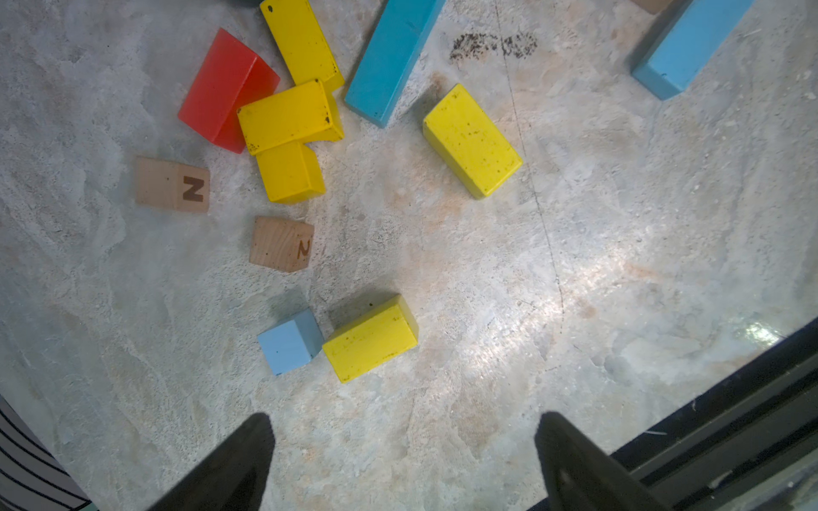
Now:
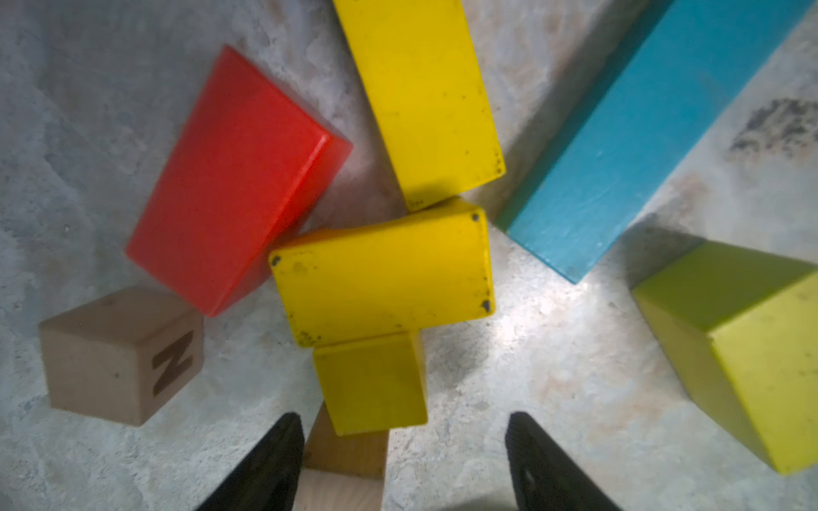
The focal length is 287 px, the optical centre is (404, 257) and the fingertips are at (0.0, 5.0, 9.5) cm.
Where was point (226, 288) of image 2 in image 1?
[220, 126]
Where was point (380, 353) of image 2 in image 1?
[285, 151]
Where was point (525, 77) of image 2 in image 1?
[352, 39]
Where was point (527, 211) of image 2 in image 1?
[350, 90]
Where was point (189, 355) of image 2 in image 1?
[201, 194]
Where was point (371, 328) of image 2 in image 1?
[280, 138]
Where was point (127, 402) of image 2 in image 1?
[171, 194]
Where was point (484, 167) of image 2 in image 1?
[329, 71]
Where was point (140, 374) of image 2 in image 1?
[179, 179]
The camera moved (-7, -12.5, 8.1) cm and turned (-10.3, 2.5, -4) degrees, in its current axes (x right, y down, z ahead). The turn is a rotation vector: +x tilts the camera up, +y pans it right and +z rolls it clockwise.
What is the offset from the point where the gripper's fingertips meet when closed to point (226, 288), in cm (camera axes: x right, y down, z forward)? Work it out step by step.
Same point in image 1: (220, 126)
Lens distortion: small, but non-square pixels can throw off triangulation
Depth by eye ≈ 7.9 cm
Right of the camera = (x - centre x) · depth / focal length = (226 - 404) · 7.9 / 287 = -4.9 cm
Down from the camera = (y - centre y) · depth / focal length = (288 - 257) · 7.9 / 287 = 0.9 cm
From the fingertips = (right, down, depth) - fingertips = (-4.9, 0.9, 7.9) - (0.0, 5.0, 9.5) = (-4.9, -4.1, -1.6) cm
If I closed now, would that point be between the fingertips? no
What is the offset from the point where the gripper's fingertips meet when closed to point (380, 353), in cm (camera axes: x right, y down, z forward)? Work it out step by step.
Same point in image 1: (285, 151)
Lens distortion: small
Corrected for the turn = (285, 151) rotated by (10.3, -2.5, 4) degrees = (269, 75)
Shift in y = 75 - 353 = -278 px
Pixels from centre = 75 - 257 = -182 px
Depth = (focal length · move down - pixels from centre · move ahead) / shift = (287 · (-12.5) - (-182) · 8.1) / (-278) = (-3587.5 - (-1474.2)) / (-278) = -2113.3 / (-278) = 7.6 cm
Right of the camera ≈ -0.6 cm
Down from the camera ≈ 2.4 cm
From the fingertips = (right, down, depth) - fingertips = (-0.6, 2.4, 7.6) - (0.0, 5.0, 9.5) = (-0.6, -2.6, -1.9) cm
If I closed now, would that point be between the fingertips? no
